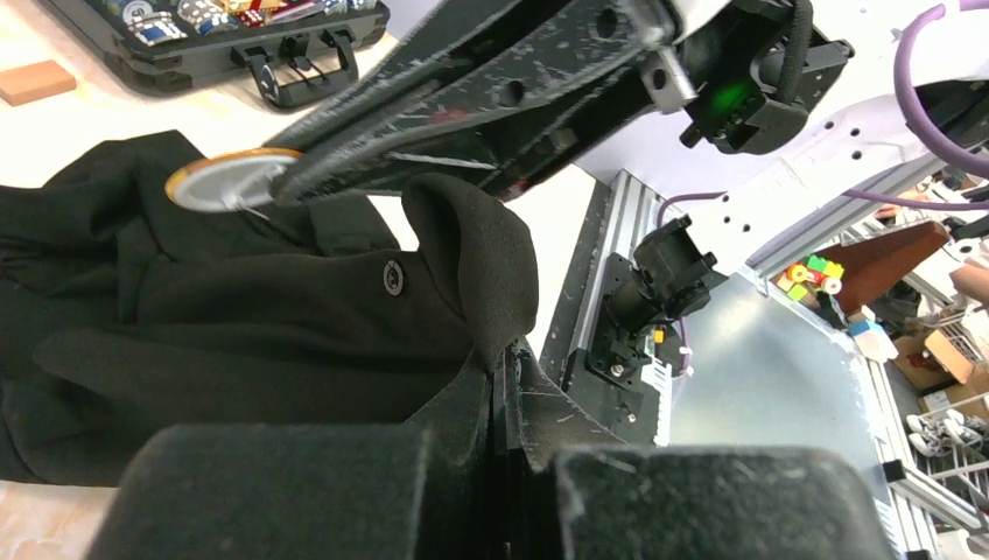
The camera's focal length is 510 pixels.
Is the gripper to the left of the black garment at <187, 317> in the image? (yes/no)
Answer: No
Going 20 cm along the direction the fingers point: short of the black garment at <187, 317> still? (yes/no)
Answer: No
